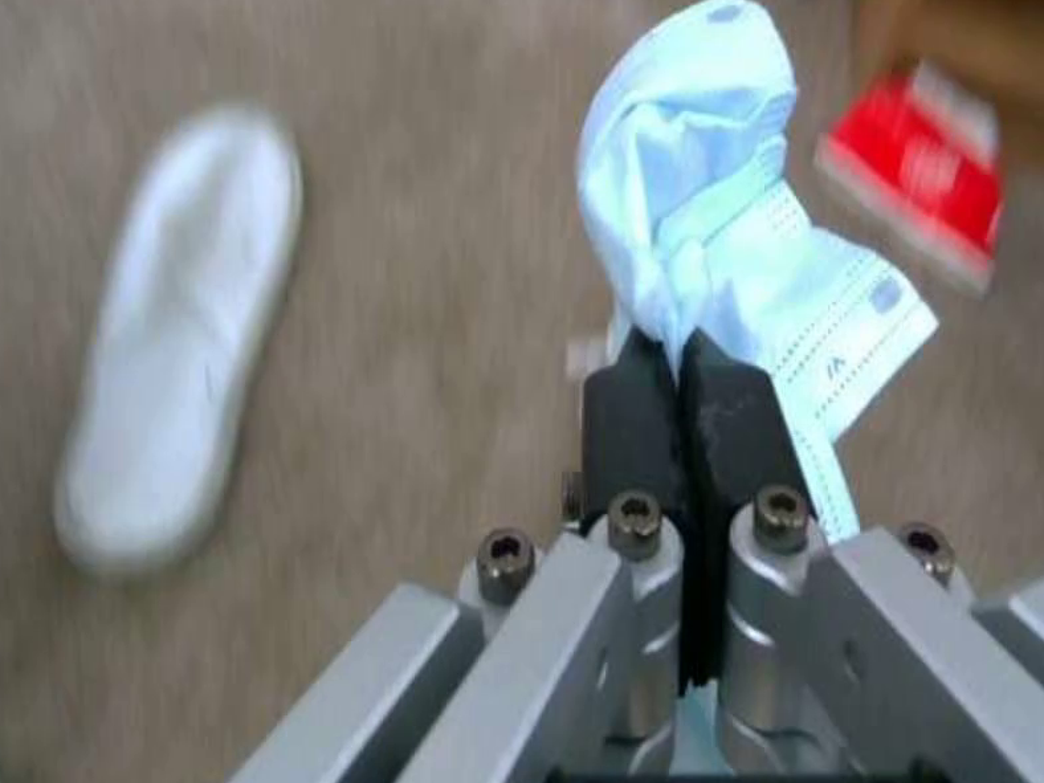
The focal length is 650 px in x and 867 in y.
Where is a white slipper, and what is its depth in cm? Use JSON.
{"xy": [202, 264], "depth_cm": 43.2}
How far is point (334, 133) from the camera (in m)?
0.55
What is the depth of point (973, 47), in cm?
63.6
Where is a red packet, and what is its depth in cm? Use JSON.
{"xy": [912, 151], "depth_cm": 59.7}
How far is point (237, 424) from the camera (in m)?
0.41
